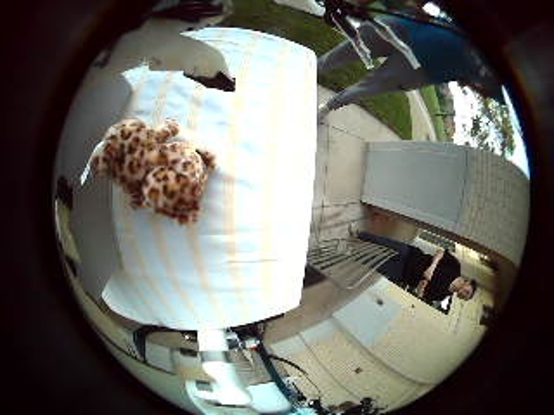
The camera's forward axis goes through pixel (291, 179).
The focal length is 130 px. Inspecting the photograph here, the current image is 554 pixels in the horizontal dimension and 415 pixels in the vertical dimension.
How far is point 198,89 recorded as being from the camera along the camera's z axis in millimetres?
138

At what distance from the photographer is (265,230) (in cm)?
23.3

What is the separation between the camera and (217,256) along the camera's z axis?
0.20m

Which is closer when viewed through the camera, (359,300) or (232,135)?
(232,135)

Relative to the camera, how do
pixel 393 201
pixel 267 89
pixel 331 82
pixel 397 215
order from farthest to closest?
pixel 397 215 → pixel 393 201 → pixel 331 82 → pixel 267 89

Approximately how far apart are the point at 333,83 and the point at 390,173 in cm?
114.9

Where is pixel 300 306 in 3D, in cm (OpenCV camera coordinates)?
(16.7, 173.8, 152.6)

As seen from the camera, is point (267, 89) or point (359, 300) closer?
point (267, 89)

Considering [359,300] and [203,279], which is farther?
[359,300]

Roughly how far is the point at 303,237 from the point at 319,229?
1.14m

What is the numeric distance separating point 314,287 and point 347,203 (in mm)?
1253

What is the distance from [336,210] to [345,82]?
1.48 m

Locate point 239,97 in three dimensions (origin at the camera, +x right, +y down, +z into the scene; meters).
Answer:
(-0.078, -0.146, 0.170)

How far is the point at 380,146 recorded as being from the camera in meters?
1.31

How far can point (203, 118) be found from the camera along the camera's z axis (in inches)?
6.06

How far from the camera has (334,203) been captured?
1367mm

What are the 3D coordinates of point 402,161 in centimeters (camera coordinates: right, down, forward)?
(120.2, -30.5, 108.8)

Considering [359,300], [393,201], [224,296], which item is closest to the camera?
[224,296]

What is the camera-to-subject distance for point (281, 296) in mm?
284

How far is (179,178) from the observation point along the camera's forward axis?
10.8 cm

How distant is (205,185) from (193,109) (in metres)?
0.12

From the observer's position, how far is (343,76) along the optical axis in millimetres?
1111

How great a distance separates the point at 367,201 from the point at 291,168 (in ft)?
5.27
